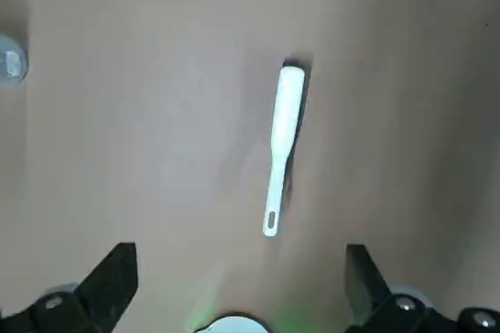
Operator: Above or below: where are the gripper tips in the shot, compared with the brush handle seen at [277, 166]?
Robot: below
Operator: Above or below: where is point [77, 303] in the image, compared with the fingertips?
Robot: below
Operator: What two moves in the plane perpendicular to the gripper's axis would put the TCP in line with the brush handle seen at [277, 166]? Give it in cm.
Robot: right 2.6, down 5.4
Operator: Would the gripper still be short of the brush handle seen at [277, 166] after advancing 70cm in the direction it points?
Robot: nope
